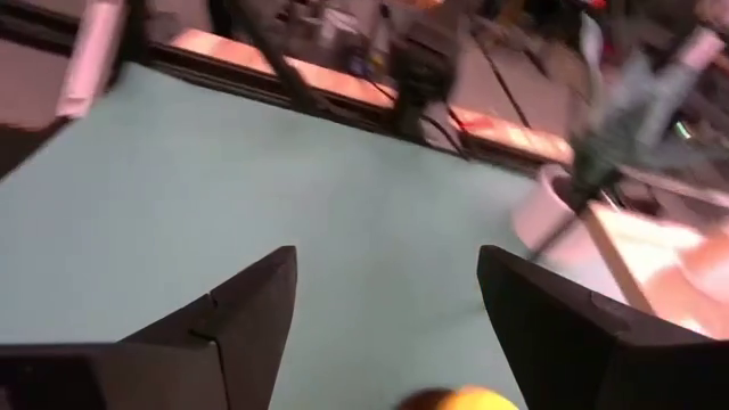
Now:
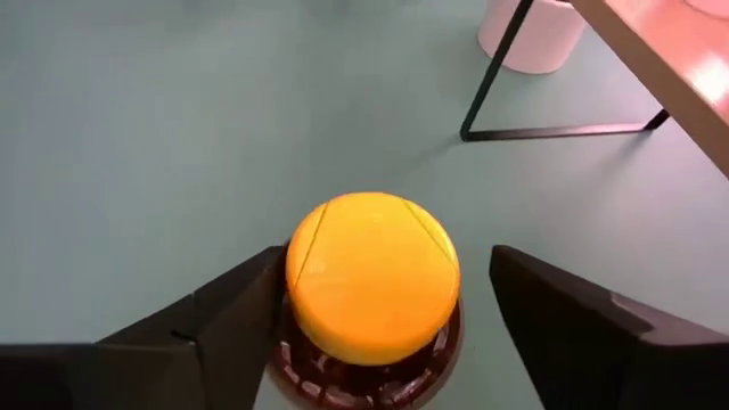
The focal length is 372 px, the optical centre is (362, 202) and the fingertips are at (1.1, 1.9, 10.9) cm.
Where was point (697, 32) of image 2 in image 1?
[690, 311]
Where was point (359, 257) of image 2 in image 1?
out of view
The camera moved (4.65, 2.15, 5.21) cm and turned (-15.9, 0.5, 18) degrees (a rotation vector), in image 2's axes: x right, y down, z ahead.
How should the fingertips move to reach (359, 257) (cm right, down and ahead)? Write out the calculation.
Same point in image 1: out of view, so can't triangulate
Estimated depth ≈ 9.0 cm
Right of the camera = (x − centre x) × depth ÷ focal length = (359 − 362) × 9.0 ÷ 372 = -0.1 cm
Down from the camera = (y − centre y) × depth ÷ focal length = (257 − 202) × 9.0 ÷ 372 = 1.3 cm
From the fingertips = (right, down, depth) − fingertips = (-0.1, 1.3, 9.0) − (1.1, 1.9, 10.9) = (-1.2, -0.6, -1.9) cm
Between the fingers? maybe
